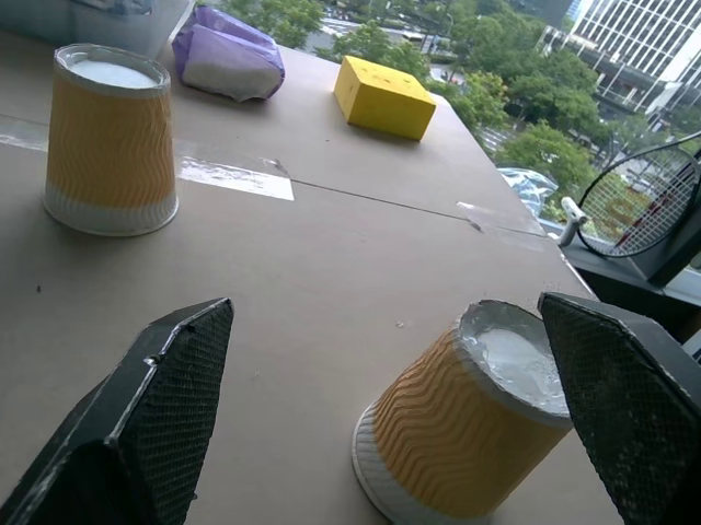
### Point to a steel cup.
I don't see a steel cup.

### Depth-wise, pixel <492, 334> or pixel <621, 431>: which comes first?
Pixel <621, 431>.

